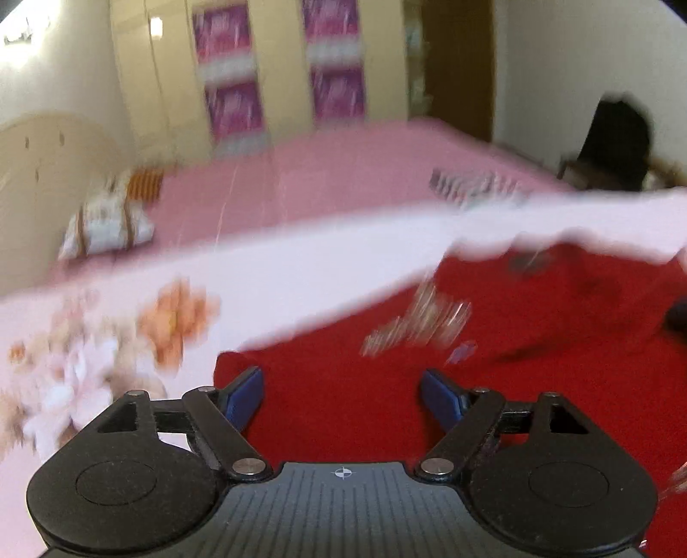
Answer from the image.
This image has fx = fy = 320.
Find the distance between point <512, 131> and the camera.
[A] 265.1 centimeters
[B] 570.9 centimeters
Answer:
A
Find the distance between point <211, 112> and the camera.
[A] 184.3 centimeters
[B] 863.7 centimeters
[C] 398.9 centimeters
[D] 1870.0 centimeters
Answer:
A
Find the distance between point <390, 358> and the camera.
[A] 25.7 centimeters
[B] 11.2 centimeters
[C] 17.0 centimeters
Answer:
C
Find the distance between point <427, 117> and the camera.
[A] 547.0 centimeters
[B] 260.3 centimeters
Answer:
B
Find the distance between point <450, 393> and the camera.
[A] 3.2 centimeters
[B] 10.6 centimeters
[C] 5.9 centimeters
[D] 19.1 centimeters
Answer:
B
